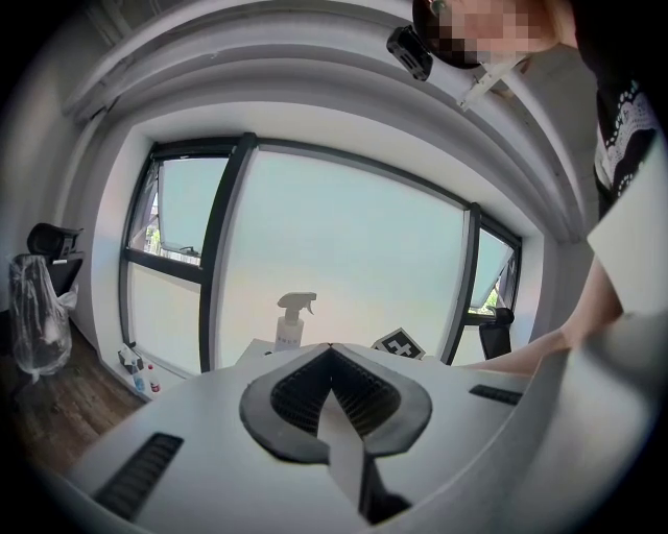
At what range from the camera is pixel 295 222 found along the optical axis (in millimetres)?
865

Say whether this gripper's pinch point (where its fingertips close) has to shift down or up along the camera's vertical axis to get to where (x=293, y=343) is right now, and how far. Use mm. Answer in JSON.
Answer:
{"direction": "down", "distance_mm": 117}

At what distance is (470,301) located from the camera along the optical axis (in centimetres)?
91.0

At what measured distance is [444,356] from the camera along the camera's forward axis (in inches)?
36.71

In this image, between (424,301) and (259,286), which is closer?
(259,286)

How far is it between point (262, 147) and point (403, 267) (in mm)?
1164

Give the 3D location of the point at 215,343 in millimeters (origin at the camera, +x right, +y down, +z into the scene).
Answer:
(-738, 488, 807)

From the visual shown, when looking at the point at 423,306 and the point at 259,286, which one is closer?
the point at 259,286

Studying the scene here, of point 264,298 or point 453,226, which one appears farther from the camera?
point 453,226

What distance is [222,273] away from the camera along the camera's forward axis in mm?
812

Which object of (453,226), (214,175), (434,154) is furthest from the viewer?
(453,226)

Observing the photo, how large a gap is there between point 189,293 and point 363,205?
3.982 ft

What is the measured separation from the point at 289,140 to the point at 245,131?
0.912 ft

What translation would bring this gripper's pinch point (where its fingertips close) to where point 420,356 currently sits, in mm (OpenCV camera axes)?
(132, 89, 102)

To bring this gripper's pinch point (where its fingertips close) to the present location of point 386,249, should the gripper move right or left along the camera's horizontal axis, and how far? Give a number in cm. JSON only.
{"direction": "right", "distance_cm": 32.4}

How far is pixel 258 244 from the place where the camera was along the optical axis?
84.7cm

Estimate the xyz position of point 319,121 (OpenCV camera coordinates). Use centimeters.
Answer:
(-5.9, -71.0, 60.4)

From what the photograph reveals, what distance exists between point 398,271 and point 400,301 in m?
0.196

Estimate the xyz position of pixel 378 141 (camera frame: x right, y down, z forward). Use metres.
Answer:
(0.239, -0.650, 0.669)

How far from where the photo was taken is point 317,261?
884 millimetres

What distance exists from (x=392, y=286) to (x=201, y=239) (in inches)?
48.60

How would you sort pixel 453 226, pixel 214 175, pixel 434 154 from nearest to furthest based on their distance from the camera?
pixel 434 154, pixel 214 175, pixel 453 226

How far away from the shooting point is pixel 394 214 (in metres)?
0.924

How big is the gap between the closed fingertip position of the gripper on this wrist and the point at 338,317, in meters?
0.836

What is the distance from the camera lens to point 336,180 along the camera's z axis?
0.881 meters

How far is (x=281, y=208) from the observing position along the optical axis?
0.854 m

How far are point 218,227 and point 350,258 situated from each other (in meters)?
0.752
